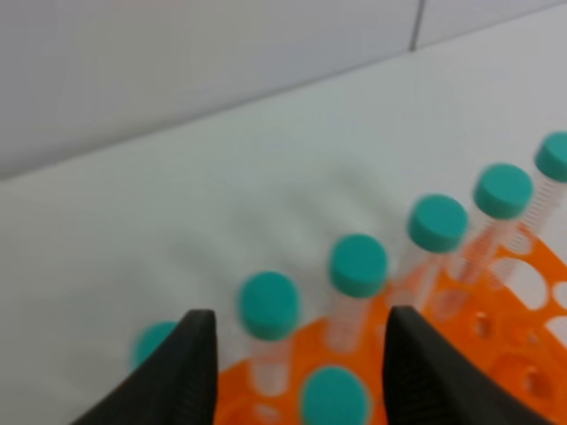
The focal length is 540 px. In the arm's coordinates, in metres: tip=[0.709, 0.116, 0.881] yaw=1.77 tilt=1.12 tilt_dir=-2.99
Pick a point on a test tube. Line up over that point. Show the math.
Test tube: at (268, 298)
Spot straight below the gripper: below the image
Error right in the image: about -0.005 m
Error up in the image: about 0.039 m
Image right, in the arm's axes = (cos(yaw), sin(yaw)) = (cos(1.77), sin(1.77)) = (-0.198, 0.980)
Image up, in the arm's axes = (-sin(yaw), cos(yaw)) = (-0.980, -0.198)
Move = error right * image right + error up * image up = -0.005 * (-0.198, 0.980) + 0.039 * (-0.980, -0.198) = (-0.037, -0.013) m
Goal = tip + move = (0.709, 0.116) + (-0.037, -0.013) = (0.672, 0.103) m
Distance to move = sqrt((-0.037)^2 + (-0.013)^2) = 0.039 m
Lined up already (within 0.02 m)? 0.039 >= 0.02, so no
